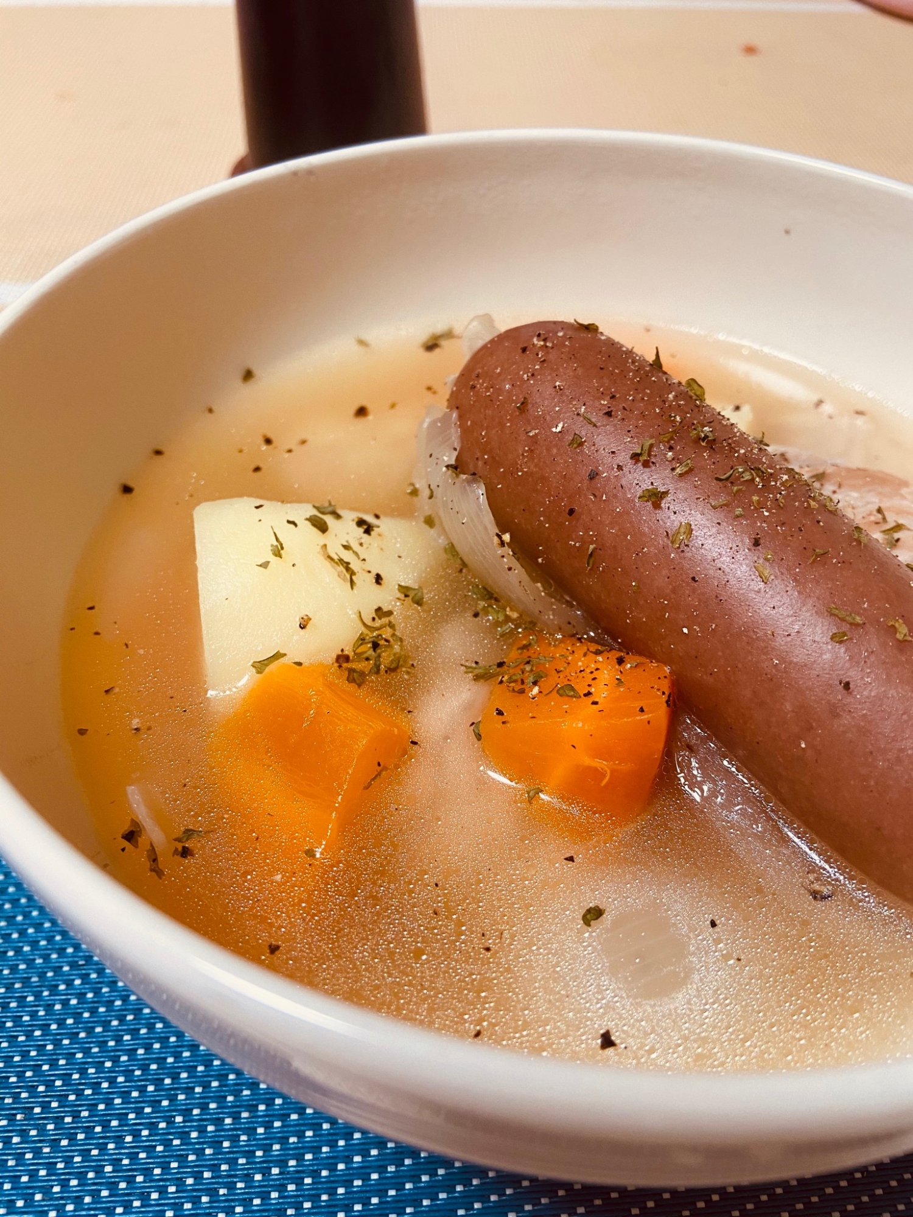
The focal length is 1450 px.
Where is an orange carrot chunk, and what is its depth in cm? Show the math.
Pixel: (303, 753)
Endpoints: (242, 812), (364, 697)
Size in the image = √((364 - 242)² + (812 - 697)²) = 168 px
Physical size ≈ 2.0 cm
Depth = focal length · physical size / size in the image = 1450 · 2.0 / 168 = 17.3 cm
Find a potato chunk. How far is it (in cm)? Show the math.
Pixel: (296, 579)
Endpoints: (201, 608), (434, 538)
Size in the image = √((434 - 201)² + (608 - 538)²) = 243 px
Physical size ≈ 3.3 cm
Depth = focal length · physical size / size in the image = 1450 · 3.3 / 243 = 19.7 cm
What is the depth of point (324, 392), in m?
0.232
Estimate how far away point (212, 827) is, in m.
0.176
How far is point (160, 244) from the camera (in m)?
0.211
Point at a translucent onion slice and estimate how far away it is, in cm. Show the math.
Pixel: (483, 530)
Endpoints: (420, 426), (561, 633)
Size in the image = √((561 - 420)² + (633 - 426)²) = 250 px
Physical size ≈ 3.4 cm
Depth = focal length · physical size / size in the image = 1450 · 3.4 / 250 = 19.7 cm
